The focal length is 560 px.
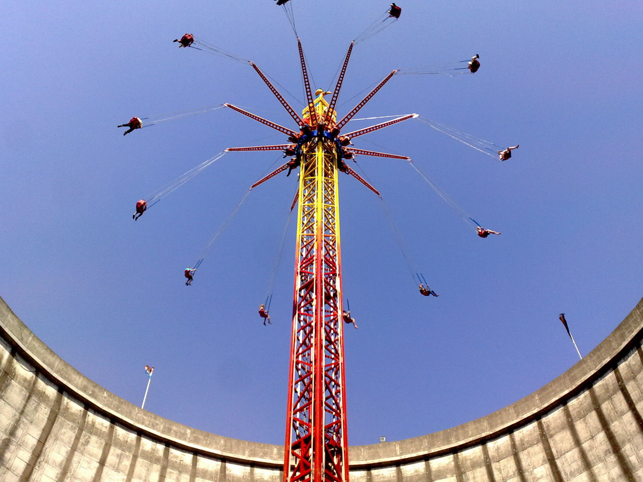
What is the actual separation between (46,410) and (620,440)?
31844 mm

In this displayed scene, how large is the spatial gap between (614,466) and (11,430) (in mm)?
32203

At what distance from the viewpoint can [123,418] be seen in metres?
35.3

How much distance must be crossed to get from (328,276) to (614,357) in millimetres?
17690

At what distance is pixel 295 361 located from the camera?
33.4m

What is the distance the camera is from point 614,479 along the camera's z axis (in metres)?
29.9

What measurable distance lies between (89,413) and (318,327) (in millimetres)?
14929

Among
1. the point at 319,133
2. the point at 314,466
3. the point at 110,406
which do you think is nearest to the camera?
the point at 314,466

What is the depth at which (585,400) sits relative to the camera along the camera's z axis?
3307 centimetres

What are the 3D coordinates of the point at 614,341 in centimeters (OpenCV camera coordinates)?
(1676, 571, 3203)

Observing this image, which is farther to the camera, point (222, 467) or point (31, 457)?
point (222, 467)

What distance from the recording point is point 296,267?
38111 millimetres

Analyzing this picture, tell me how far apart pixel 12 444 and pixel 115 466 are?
253 inches

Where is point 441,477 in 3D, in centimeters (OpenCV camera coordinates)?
(783, 1545, 3663)

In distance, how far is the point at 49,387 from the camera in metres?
32.6

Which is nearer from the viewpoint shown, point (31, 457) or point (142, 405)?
point (31, 457)

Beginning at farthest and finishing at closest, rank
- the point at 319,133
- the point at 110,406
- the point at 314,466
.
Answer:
the point at 319,133 > the point at 110,406 > the point at 314,466

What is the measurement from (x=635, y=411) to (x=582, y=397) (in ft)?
11.8

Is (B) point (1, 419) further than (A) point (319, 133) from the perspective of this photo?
No

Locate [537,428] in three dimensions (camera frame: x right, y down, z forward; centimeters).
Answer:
(1343, 1165, 3484)

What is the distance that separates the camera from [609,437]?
3095 cm

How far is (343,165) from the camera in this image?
44.6 meters

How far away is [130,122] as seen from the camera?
36066 millimetres
